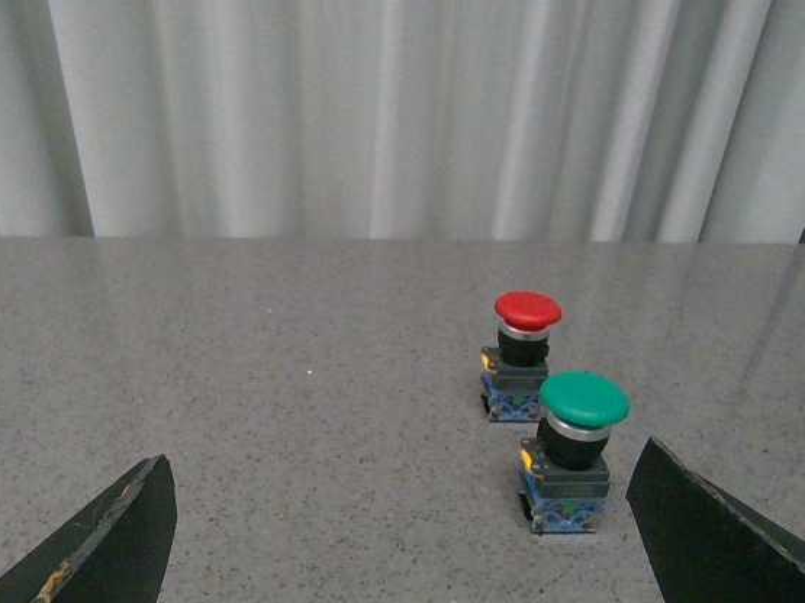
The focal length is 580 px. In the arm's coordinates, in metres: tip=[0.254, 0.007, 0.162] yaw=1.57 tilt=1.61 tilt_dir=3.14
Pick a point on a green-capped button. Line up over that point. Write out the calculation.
Green-capped button: at (588, 400)
Going straight down, the gripper lands: below the picture
Error right in the picture: about 0.105 m
Error up in the picture: about 0.136 m
Picture right, in the arm's axes = (cos(yaw), sin(yaw)) = (cos(1.57), sin(1.57)) = (0.001, 1.000)
Picture up, in the arm's axes = (-sin(yaw), cos(yaw)) = (-1.000, 0.001)
Move = error right * picture right + error up * picture up = 0.105 * (0.001, 1.000) + 0.136 * (-1.000, 0.001) = (-0.136, 0.105) m
Goal = tip + move = (0.254, 0.007) + (-0.136, 0.105) = (0.118, 0.112) m
Distance to move = sqrt((-0.136)^2 + 0.105^2) = 0.172 m
Lined up before moving (within 0.02 m)? 0.172 >= 0.02, so no
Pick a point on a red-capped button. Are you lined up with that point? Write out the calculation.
Red-capped button: at (525, 310)
Going straight down, the gripper lands: below the picture
Error right in the picture: about 0.102 m
Error up in the picture: about 0.227 m
Picture right, in the arm's axes = (cos(yaw), sin(yaw)) = (cos(1.57), sin(1.57)) = (0.001, 1.000)
Picture up, in the arm's axes = (-sin(yaw), cos(yaw)) = (-1.000, 0.001)
Move = error right * picture right + error up * picture up = 0.102 * (0.001, 1.000) + 0.227 * (-1.000, 0.001) = (-0.227, 0.102) m
Goal = tip + move = (0.254, 0.007) + (-0.227, 0.102) = (0.027, 0.109) m
Distance to move = sqrt((-0.227)^2 + 0.102^2) = 0.249 m
Lined up (within 0.02 m)? 0.249 >= 0.02, so no
